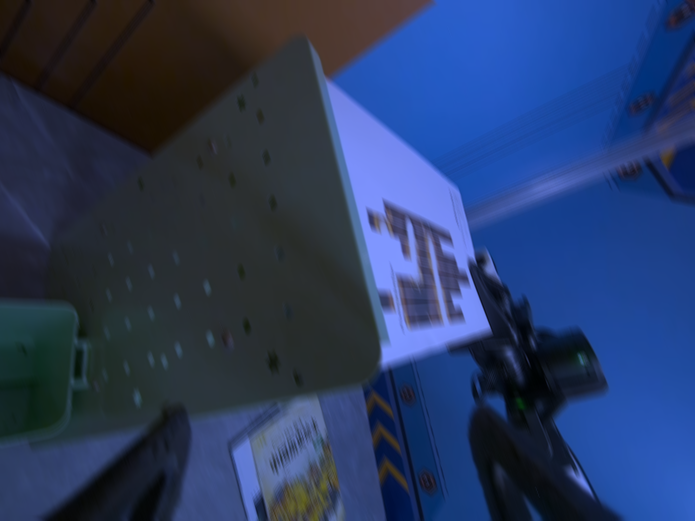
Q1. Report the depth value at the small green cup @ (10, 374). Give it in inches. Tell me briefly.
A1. About 9.9 inches from the camera.

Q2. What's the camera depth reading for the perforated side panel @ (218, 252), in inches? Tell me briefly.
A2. Looks like 7.2 inches.

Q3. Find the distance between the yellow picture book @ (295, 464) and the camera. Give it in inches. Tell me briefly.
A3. Somewhere near 20.9 inches.

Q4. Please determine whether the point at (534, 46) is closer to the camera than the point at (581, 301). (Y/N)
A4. Y.

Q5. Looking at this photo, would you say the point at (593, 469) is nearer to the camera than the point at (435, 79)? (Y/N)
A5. N.

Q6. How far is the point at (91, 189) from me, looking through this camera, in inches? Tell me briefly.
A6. Depth: 14.5 inches.

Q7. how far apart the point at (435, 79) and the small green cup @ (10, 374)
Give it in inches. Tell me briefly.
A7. Close to 24.6 inches.

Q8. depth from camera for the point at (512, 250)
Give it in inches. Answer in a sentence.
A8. It's about 32.2 inches away.

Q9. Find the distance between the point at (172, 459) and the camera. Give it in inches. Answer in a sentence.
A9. The point at (172, 459) sits about 3.1 inches away.

